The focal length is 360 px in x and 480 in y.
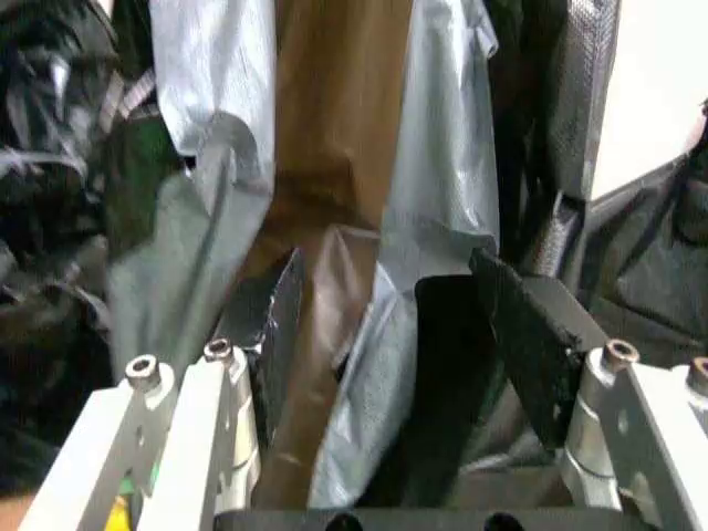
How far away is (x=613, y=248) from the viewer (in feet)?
1.034

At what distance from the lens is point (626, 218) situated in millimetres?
313
